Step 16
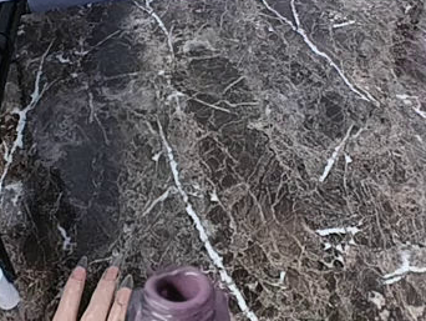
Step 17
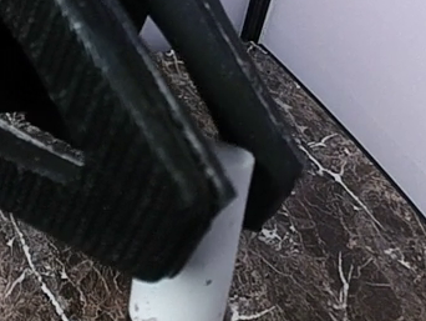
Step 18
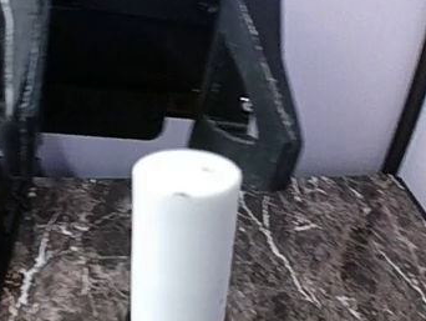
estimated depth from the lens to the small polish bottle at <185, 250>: 60 mm
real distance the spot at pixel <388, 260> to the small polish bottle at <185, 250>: 665 mm
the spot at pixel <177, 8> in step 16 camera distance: 576 mm
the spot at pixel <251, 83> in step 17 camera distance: 65 mm
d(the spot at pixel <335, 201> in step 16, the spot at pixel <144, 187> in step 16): 175 mm
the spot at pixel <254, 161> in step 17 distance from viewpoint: 64 mm
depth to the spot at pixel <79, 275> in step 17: 418 mm
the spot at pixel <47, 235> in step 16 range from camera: 354 mm
